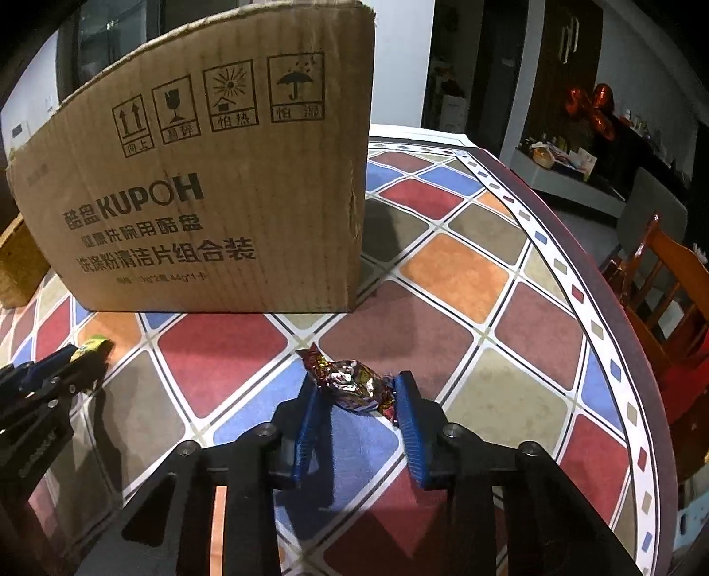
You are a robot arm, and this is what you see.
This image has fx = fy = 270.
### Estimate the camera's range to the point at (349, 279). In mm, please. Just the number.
133

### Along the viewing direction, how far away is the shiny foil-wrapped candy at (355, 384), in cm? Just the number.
11.2

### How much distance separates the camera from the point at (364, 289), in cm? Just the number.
17.0

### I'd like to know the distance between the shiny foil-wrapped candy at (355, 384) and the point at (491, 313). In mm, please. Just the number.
104

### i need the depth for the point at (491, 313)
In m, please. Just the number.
0.162

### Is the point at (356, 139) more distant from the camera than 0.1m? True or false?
false

